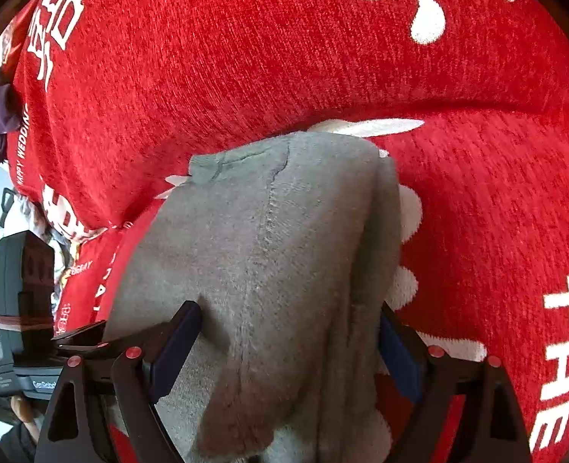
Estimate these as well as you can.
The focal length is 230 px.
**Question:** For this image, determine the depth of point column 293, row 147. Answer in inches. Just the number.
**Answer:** 5.9

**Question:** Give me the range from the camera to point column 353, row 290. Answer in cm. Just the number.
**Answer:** 10.3

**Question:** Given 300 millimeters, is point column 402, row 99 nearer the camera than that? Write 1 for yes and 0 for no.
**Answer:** 1

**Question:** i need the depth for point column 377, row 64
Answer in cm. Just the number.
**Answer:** 11.5

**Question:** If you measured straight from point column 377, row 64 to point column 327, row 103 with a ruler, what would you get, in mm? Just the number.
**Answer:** 49

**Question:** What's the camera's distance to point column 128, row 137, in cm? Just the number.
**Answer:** 18.8

